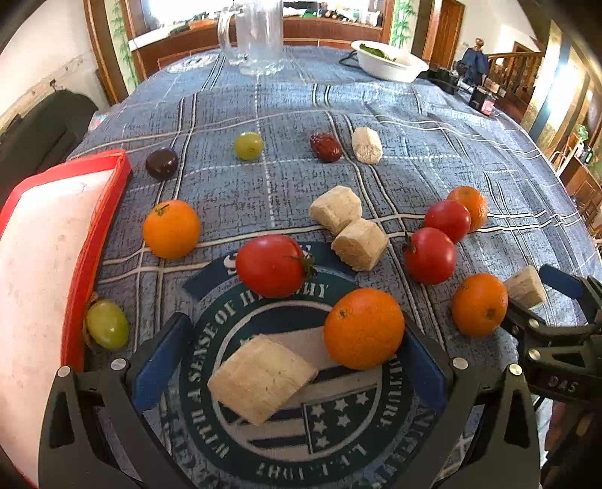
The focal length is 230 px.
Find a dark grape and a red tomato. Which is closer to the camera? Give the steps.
Dark grape: at (162, 163), depth ≈ 15.7 cm
Red tomato: at (271, 265), depth ≈ 10.2 cm
Depths: 10.2 < 15.7
Answer: red tomato
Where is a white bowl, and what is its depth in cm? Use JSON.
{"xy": [391, 62], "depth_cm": 26.3}
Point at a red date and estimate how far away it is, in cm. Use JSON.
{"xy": [325, 147], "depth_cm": 16.8}
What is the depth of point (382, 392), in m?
0.092
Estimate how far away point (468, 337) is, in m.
0.102
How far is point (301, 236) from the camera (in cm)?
13.9
